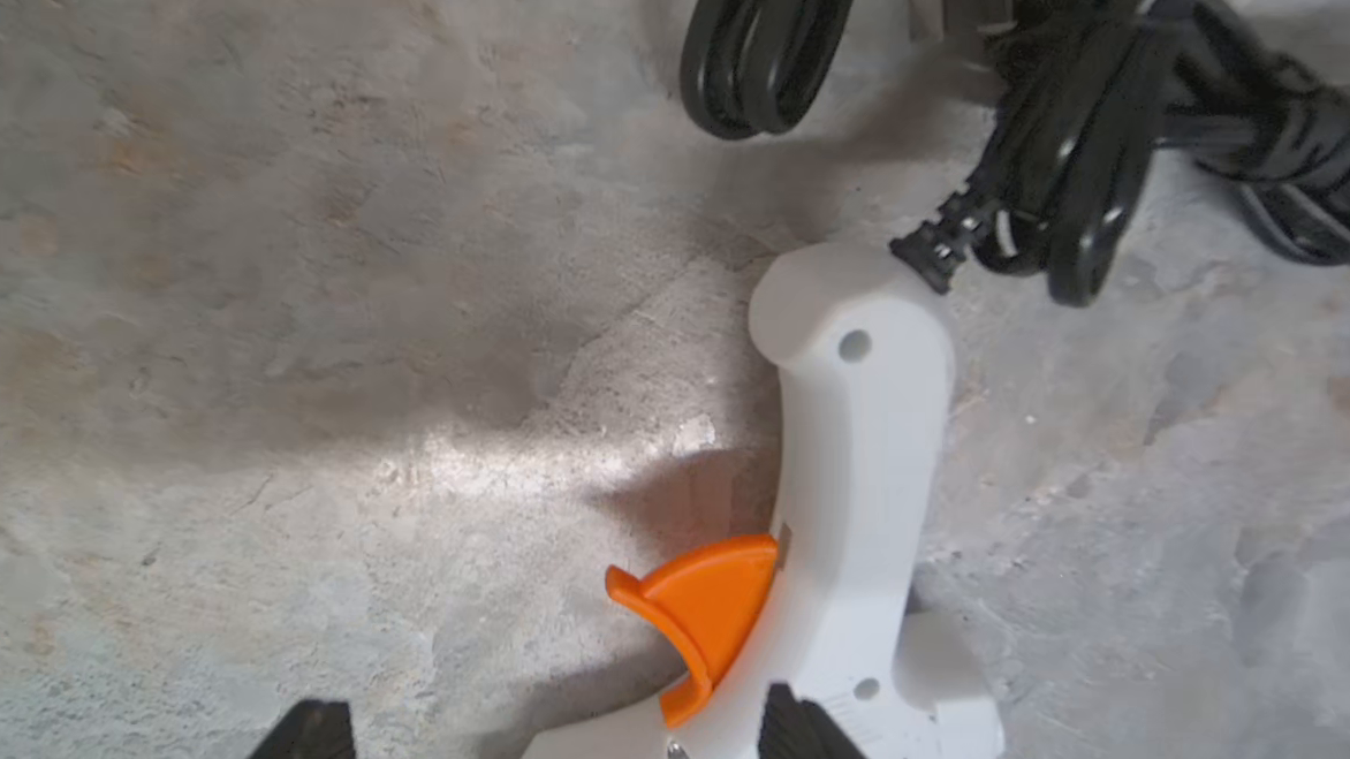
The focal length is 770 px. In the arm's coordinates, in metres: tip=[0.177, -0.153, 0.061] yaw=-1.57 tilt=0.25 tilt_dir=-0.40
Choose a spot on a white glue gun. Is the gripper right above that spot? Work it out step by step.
White glue gun: at (837, 523)
Where the gripper would land: (534, 497)
Error right in the picture ≈ 0.048 m
Error up in the picture ≈ 0.006 m, after correcting for the viewing angle (in raw pixels, the point is below the landing spot)
Picture right, in the arm's axes = (cos(yaw), sin(yaw)) = (cos(-1.57), sin(-1.57)) = (0.001, -1.000)
Picture up, in the arm's axes = (-sin(yaw), cos(yaw)) = (1.000, 0.001)
Move = error right × picture right + error up × picture up = 0.048 × (0.001, -1.000) + 0.006 × (1.000, 0.001) = (0.006, -0.048) m
Target = tip + move = (0.177, -0.153) + (0.006, -0.048) = (0.183, -0.201) m
Distance to move = √(0.006² + (-0.048)²) = 0.048 m
Lined up (within 0.02 m)? 0.048 ≥ 0.02, so no
